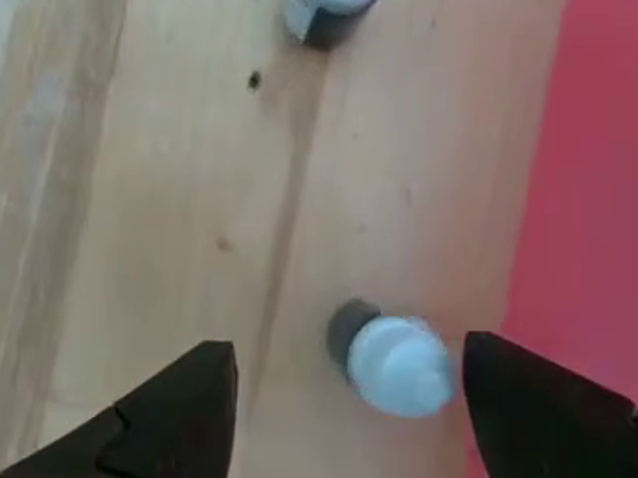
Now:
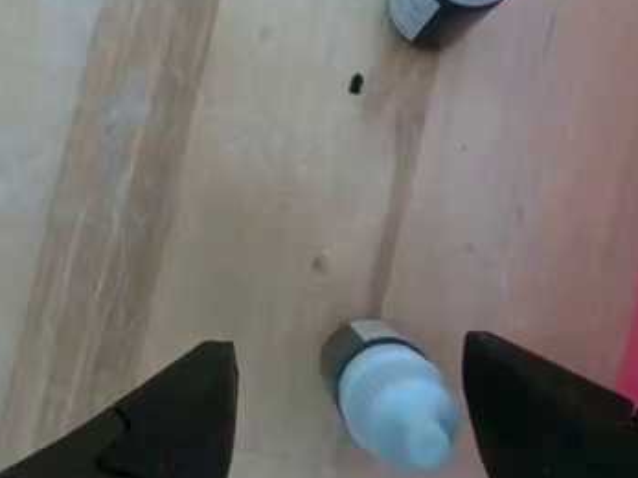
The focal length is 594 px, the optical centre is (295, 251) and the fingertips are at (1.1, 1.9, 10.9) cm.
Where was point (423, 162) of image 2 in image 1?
[318, 150]
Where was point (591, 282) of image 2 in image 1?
[474, 252]
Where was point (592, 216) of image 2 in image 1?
[472, 195]
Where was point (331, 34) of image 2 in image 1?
[232, 35]
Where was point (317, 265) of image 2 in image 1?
[222, 245]
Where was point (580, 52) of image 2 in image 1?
[456, 49]
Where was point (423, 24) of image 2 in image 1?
[308, 28]
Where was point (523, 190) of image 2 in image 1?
[409, 174]
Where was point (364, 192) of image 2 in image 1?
[265, 178]
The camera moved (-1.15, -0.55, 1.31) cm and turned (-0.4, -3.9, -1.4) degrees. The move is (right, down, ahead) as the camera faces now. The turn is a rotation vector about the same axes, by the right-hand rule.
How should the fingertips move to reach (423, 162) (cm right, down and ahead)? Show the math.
In image 1: (318, 150)
Lens distortion: small
Corrected for the turn = (318, 150) rotated by (0.4, 3.9, 1.4) degrees = (361, 146)
Disparity in x = 361 − 423 = -62 px
Pixels from centre = 361 − 295 = 66 px
Depth = (focal length × move right − pixels from centre × move ahead) / disparity = (594 × (-1.15) − 66 × 1.31) / (-62) = (-683.1 − 86.46) / (-62) = -769.56 / (-62) = 12.4 cm
Right of the camera = (x − centre x) × depth / focal length = (423 − 295) × 12.4 / 594 = 2.7 cm
Down from the camera = (y − centre y) × depth / focal length = (162 − 251) × 12.4 / 594 = -1.9 cm
From the fingertips = (right, down, depth) − fingertips = (2.7, -1.9, 12.4) − (1.1, 1.9, 10.9) = (1.6, -3.8, 1.5) cm
Would the fingertips close on that exact spot? no
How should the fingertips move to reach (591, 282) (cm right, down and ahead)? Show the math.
In image 1: (474, 252)
Lens distortion: small
Corrected for the turn = (474, 252) rotated by (0.4, 3.9, 1.4) degrees = (519, 253)
Disparity in x = 519 − 591 = -72 px
Pixels from centre = 519 − 295 = 224 px
Depth = (focal length × move right − pixels from centre × move ahead) / disparity = (594 × (-1.15) − 224 × 1.31) / (-72) = (-683.1 − 293.44) / (-72) = -976.54 / (-72) = 13.6 cm
Right of the camera = (x − centre x) × depth / focal length = (591 − 295) × 13.6 / 594 = 6.8 cm
Down from the camera = (y − centre y) × depth / focal length = (282 − 251) × 13.6 / 594 = 0.7 cm
From the fingertips = (right, down, depth) − fingertips = (6.8, 0.7, 13.6) − (1.1, 1.9, 10.9) = (5.7, -1.2, 2.7) cm
Would the fingertips close on that exact spot? no
